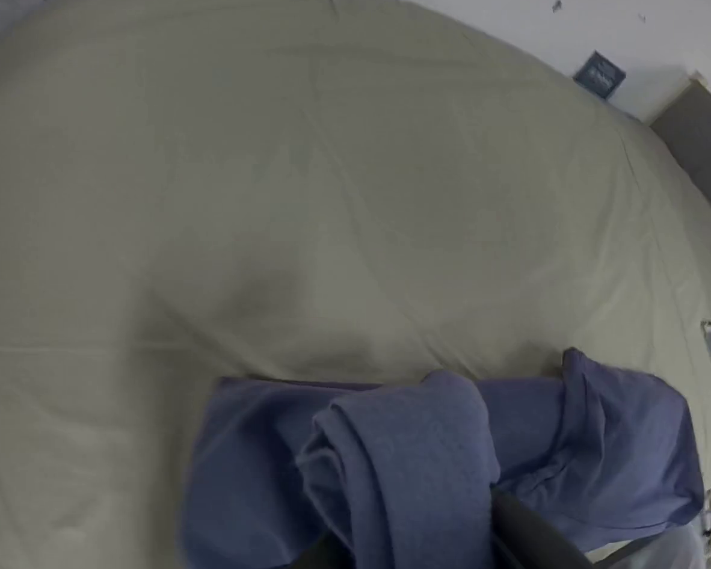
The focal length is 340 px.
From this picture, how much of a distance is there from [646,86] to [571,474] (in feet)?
4.752

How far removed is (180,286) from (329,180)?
138 millimetres

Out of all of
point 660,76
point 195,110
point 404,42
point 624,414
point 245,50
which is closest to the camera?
point 624,414

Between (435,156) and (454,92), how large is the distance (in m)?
0.163

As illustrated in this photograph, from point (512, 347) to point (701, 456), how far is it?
12.28 inches

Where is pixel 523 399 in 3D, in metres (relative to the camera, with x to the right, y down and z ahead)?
(0.091, 0.064, 0.166)

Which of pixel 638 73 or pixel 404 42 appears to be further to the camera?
pixel 638 73

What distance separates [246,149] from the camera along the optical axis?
271 millimetres

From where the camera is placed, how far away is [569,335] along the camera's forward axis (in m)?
0.248

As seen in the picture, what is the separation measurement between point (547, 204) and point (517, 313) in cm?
16.3

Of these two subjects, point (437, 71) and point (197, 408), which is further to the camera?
point (437, 71)

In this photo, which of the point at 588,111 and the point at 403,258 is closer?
the point at 403,258

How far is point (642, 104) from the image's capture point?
0.889 metres

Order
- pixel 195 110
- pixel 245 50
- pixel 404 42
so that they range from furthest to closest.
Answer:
pixel 404 42, pixel 245 50, pixel 195 110

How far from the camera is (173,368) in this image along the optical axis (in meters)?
0.182

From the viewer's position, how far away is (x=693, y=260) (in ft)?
1.314

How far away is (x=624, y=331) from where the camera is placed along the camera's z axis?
0.879 ft

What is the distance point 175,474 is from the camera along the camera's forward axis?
15.5 cm

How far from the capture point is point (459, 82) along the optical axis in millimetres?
426

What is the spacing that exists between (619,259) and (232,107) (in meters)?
0.455

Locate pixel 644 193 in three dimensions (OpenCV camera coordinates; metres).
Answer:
(0.496, -0.182, 0.442)

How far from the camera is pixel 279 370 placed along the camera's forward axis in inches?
7.57

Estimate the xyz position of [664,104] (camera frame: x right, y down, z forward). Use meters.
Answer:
(1.060, -0.724, 0.783)
